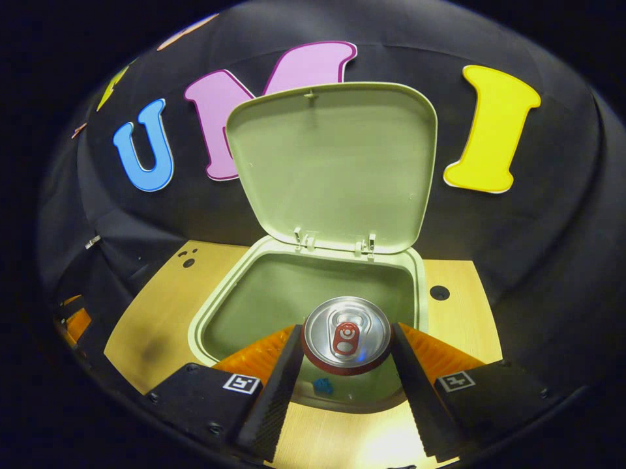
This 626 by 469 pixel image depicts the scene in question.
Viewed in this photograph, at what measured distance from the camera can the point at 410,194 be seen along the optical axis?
16.8 cm

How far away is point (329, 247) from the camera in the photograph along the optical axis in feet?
0.823

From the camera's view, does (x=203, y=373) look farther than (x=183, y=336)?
No

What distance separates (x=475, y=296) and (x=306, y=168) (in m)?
0.524

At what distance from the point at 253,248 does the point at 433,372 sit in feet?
0.785

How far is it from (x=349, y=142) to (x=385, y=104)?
48 millimetres

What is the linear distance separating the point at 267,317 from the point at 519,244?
62.8 cm

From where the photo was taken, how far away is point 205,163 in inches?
16.37

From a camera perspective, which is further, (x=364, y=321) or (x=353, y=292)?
(x=353, y=292)

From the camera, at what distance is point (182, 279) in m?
0.619

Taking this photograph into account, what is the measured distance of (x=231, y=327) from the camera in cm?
20.6

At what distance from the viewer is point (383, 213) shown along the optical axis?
194 millimetres

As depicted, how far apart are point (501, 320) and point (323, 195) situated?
778 mm

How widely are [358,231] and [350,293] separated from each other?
136mm

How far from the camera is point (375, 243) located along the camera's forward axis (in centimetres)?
22.5

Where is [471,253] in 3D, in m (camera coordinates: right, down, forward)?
(0.429, 0.055, 0.449)

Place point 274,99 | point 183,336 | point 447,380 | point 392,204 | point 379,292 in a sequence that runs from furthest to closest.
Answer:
1. point 183,336
2. point 379,292
3. point 392,204
4. point 274,99
5. point 447,380

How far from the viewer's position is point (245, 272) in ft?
0.780

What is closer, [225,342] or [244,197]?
[225,342]

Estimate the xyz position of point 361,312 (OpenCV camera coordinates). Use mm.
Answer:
(30, 58, 126)

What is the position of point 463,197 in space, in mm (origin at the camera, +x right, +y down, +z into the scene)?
(292, -89, 327)

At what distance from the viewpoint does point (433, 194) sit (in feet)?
1.142

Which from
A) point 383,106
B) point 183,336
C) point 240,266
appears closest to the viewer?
point 383,106
